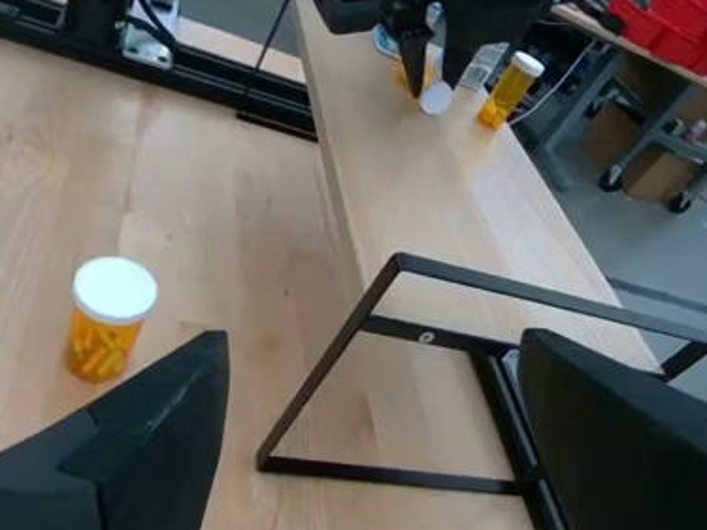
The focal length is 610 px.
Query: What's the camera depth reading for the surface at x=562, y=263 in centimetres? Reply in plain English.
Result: The surface at x=562, y=263 sits about 40.4 cm away.
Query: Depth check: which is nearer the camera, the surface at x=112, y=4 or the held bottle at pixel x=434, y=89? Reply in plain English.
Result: The nearer one is the held bottle at pixel x=434, y=89.
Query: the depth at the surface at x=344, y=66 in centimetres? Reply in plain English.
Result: The depth is 47.5 cm.
